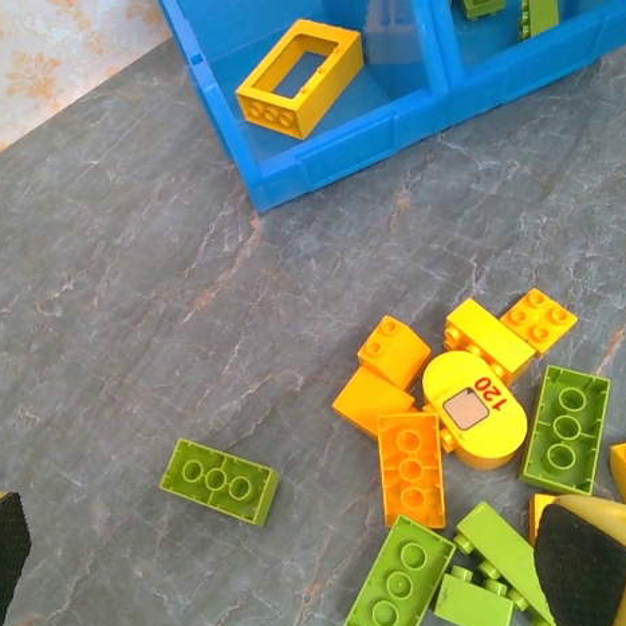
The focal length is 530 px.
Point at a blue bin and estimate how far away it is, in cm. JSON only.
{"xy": [440, 67], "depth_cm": 34.6}
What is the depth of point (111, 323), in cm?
40.6
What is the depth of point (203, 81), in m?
0.335
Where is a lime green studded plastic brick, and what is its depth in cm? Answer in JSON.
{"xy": [225, 483], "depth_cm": 30.6}
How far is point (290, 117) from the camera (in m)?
0.423
